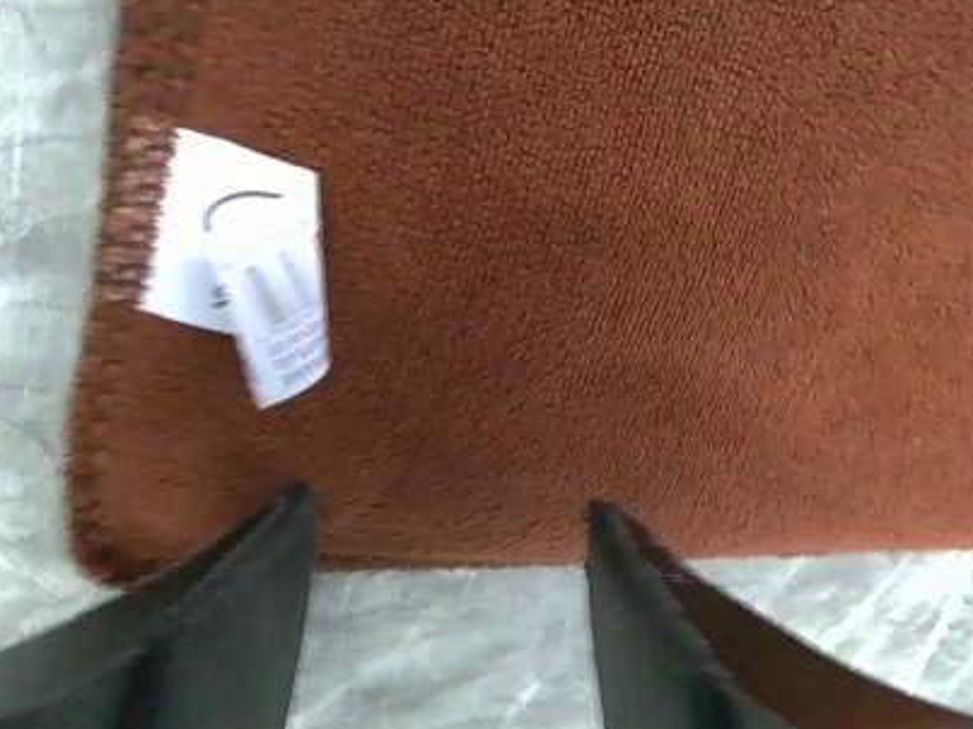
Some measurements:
remaining gripper advance to the white tag in millimetres? A rough figure will do. around 16mm
How far forward must the end effector still travel before its fingertips draw even with the towel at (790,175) in millimetres? A rough figure will do. around 41mm
Left or right of the gripper: the white tag? left
The towel sideways from the fingers: how far in millimetres? A rough figure will do. 53mm to the right
